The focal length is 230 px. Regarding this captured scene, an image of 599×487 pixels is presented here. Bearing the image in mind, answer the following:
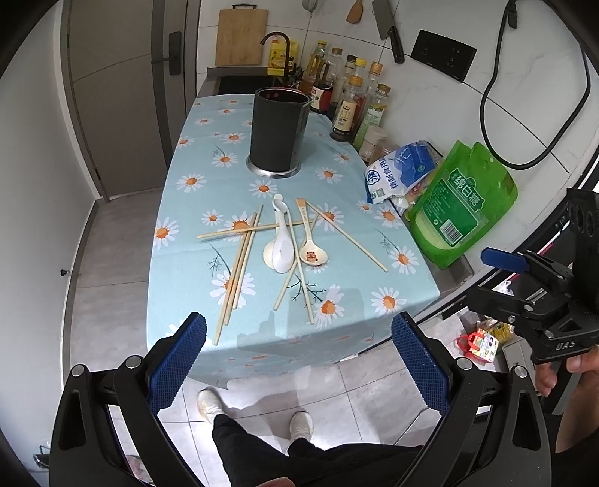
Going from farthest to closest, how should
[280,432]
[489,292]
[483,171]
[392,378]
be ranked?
[392,378], [280,432], [483,171], [489,292]

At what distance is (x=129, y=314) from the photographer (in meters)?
1.002

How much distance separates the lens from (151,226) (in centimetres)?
134.1

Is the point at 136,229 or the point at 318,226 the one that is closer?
the point at 318,226

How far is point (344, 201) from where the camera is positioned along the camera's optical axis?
0.446 meters

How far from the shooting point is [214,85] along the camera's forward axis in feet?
2.661

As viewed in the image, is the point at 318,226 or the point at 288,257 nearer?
the point at 288,257

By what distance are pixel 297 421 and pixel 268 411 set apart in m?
0.146

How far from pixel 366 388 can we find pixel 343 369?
0.559 feet

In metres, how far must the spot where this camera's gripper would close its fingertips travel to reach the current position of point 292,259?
0.205

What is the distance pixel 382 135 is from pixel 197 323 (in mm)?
552

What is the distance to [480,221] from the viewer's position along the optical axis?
30.1 centimetres

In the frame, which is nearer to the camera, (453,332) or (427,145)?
(427,145)

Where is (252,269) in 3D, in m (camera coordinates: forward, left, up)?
(0.325, 0.070, -0.028)

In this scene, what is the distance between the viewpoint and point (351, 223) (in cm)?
41.4

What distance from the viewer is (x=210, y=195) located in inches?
15.53

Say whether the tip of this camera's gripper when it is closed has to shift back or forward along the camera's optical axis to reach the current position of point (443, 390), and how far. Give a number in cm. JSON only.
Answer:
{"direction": "back", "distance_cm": 7.3}

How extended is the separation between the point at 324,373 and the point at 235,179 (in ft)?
3.303

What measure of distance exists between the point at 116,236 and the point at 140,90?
991 millimetres

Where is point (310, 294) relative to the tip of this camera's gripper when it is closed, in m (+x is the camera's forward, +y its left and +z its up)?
(0.188, -0.013, -0.027)

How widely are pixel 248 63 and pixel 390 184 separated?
44.50 inches

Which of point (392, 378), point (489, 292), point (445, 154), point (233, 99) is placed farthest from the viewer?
point (392, 378)

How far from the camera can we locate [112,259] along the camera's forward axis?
1.148 metres

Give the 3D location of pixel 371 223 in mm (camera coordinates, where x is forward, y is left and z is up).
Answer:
(425, -134, 52)

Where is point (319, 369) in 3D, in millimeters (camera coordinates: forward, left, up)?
(1053, -91, -598)

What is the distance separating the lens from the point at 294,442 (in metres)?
0.721

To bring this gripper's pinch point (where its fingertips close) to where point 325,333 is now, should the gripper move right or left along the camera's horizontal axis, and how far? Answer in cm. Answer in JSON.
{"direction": "right", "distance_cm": 3.4}
